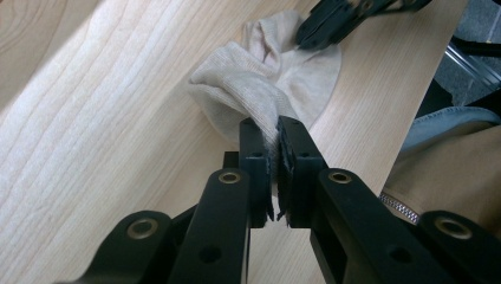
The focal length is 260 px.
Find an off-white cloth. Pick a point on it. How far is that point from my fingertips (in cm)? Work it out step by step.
Where the fingertips would meet: at (273, 146), depth ≈ 11.2 cm
Off-white cloth: at (244, 89), depth ≈ 12.0 cm
Forward = object depth − fingertip depth = 12.0 − 11.2 = 0.8 cm
Right of the fingertips ≈ -1.3 cm
Down from the fingertips ≈ -2.7 cm
Distance = √(forward² + right² + down²) = √(0.8² + (-1.3)² + (-2.7)²) = 3.1 cm
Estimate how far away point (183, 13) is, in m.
0.180
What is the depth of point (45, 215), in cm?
14.5
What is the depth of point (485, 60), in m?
1.261
